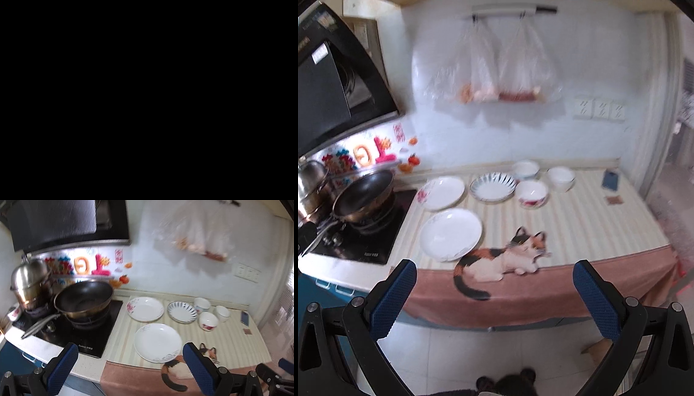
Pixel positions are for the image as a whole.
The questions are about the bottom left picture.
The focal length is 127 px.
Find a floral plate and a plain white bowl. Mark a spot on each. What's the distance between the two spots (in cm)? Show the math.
Floral plate: at (146, 309), depth: about 72.6 cm
Plain white bowl: at (222, 311), depth: about 64.9 cm
Offset in the image plane: about 49.5 cm
Depth offset = 72.6 - 64.9 = 7.7 cm
Straight-line distance = sqrt(offset in the image plane^2 + depth offset^2) = sqrt(49.5^2 + 7.7^2) = 50.1 cm
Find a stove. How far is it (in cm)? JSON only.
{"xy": [71, 331], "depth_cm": 58.1}
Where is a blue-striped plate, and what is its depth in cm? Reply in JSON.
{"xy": [182, 309], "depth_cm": 71.7}
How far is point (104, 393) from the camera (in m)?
0.583
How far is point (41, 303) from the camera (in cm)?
61.8
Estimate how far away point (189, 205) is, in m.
0.396
